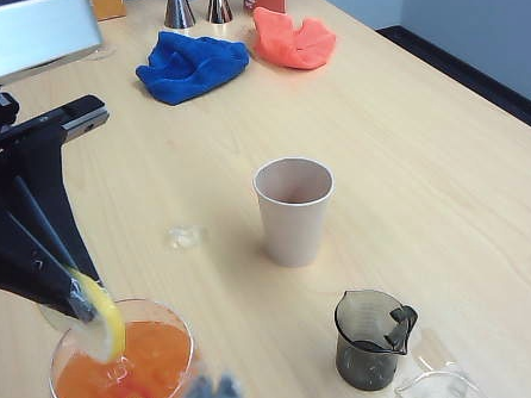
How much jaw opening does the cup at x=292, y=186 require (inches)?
About 2.4 inches, judging by the image.

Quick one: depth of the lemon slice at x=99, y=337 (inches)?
Estimated at 9.6 inches.

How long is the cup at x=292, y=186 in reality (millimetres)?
109 millimetres or so.

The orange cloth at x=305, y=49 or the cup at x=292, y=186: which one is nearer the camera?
Closer: the cup

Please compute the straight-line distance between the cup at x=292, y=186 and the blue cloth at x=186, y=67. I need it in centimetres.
Roughly 38.1 centimetres.

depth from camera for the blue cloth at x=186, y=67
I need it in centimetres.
Maybe 84.9 centimetres.

